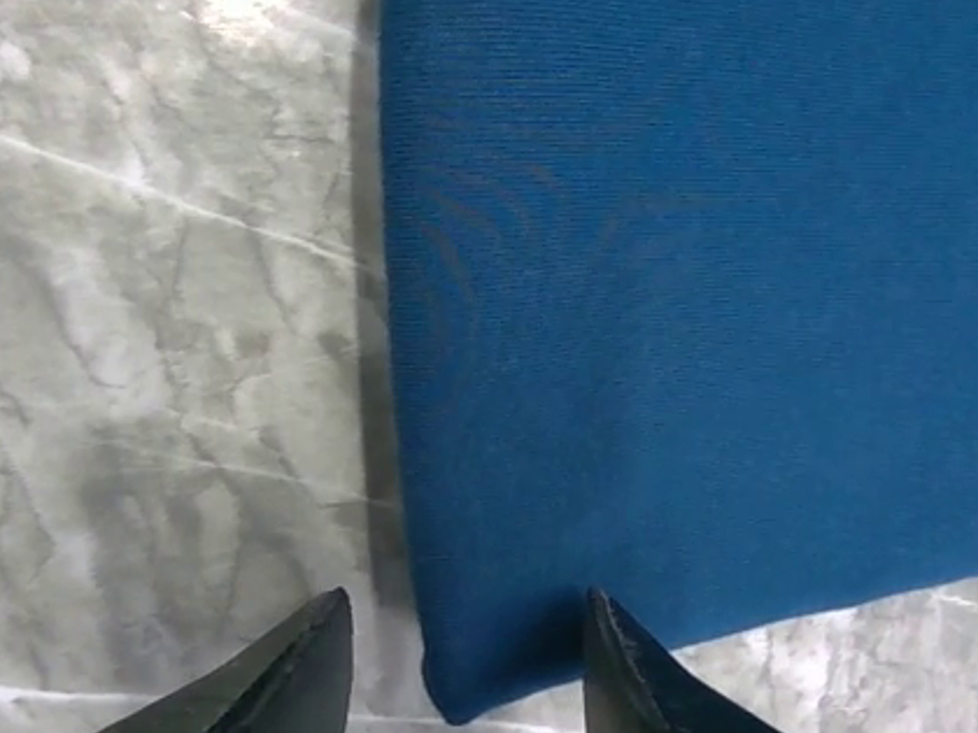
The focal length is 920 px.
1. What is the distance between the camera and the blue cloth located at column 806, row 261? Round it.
Roughly 6 inches.
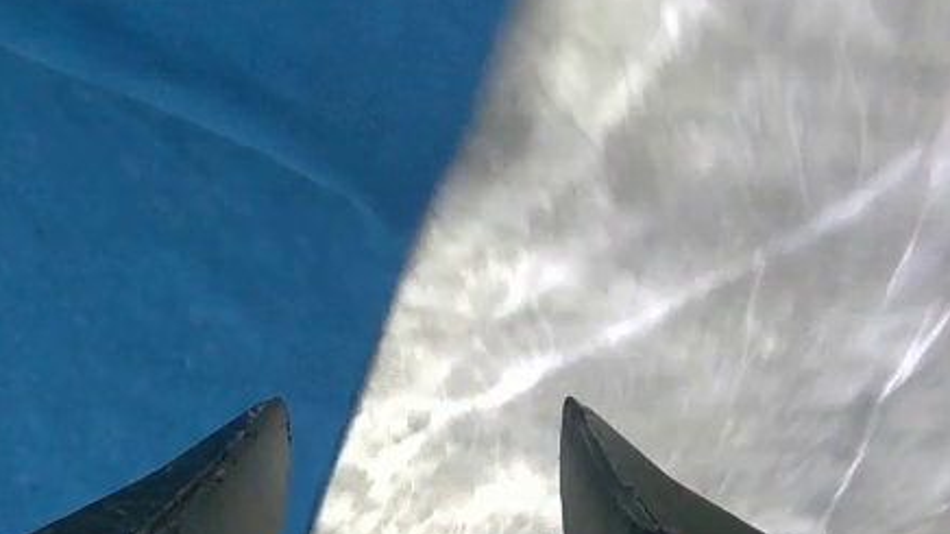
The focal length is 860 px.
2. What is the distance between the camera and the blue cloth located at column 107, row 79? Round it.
Roughly 7 inches.
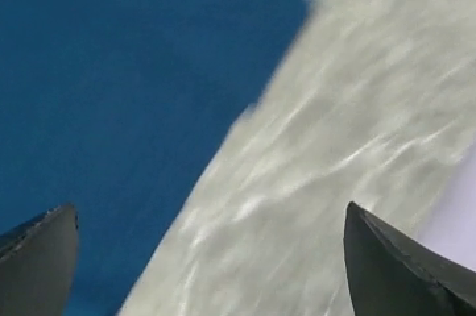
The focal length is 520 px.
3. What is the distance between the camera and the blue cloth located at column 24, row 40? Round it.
Roughly 13 inches.
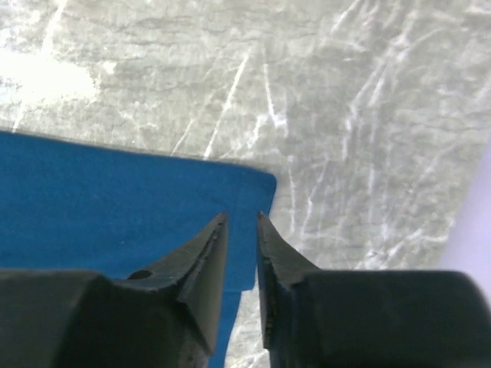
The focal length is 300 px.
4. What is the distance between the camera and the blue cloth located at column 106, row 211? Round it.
Roughly 8 inches.
